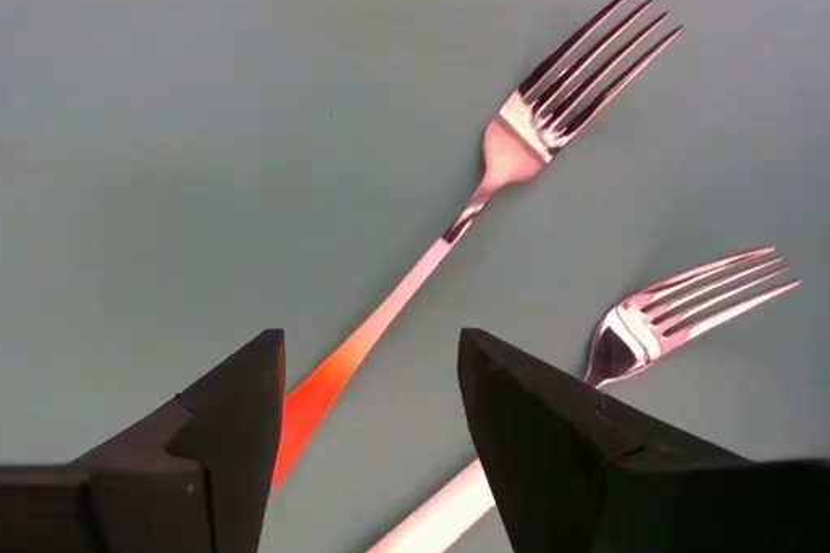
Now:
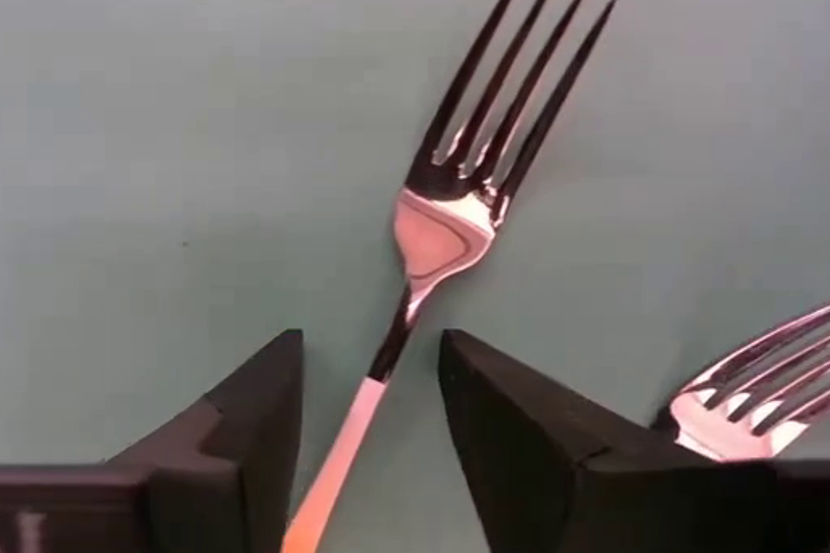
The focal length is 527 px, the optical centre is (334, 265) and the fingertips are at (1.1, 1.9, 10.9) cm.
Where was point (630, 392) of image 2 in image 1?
[597, 285]
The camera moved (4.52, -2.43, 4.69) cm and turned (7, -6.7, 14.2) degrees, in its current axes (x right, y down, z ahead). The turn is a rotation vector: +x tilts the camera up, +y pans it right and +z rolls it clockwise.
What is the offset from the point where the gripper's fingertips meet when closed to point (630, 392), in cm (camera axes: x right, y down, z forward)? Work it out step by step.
Match in image 1: (597, 285)
Lens distortion: small
Without the rotation = (597, 285) rotated by (-7, 6.7, -14.2) degrees = (685, 275)
Shift in y = 275 - 392 = -117 px
Pixels from centre = 275 - 265 = 10 px
Depth = (focal length * move down - pixels from centre * move ahead) / shift = (527 * (-2.43) - 10 * 4.69) / (-117) = (-1280.61 - 46.9) / (-117) = -1327.51 / (-117) = 11.3 cm
Right of the camera = (x - centre x) * depth / focal length = (630 - 334) * 11.3 / 527 = 6.3 cm
Down from the camera = (y - centre y) * depth / focal length = (392 - 265) * 11.3 / 527 = 2.7 cm
Offset = (right, down, depth) - fingertips = (6.3, 2.7, 11.3) - (1.1, 1.9, 10.9) = (5.2, 0.8, 0.4) cm
Between the fingers? no
